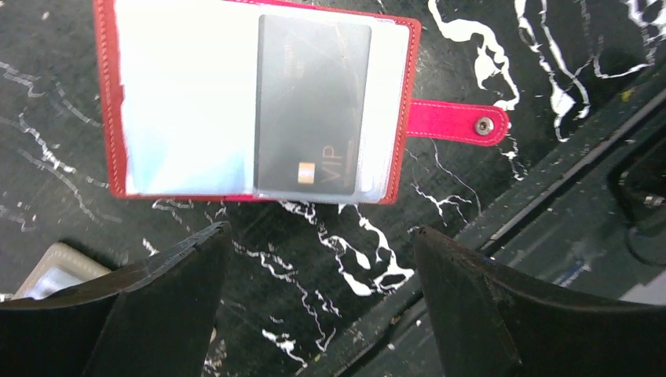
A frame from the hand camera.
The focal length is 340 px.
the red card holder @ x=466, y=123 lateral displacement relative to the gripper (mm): right: 80
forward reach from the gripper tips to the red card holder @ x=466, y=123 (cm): 6.7
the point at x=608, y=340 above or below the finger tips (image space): below
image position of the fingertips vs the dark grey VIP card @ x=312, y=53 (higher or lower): lower
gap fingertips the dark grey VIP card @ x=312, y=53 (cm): 8.5
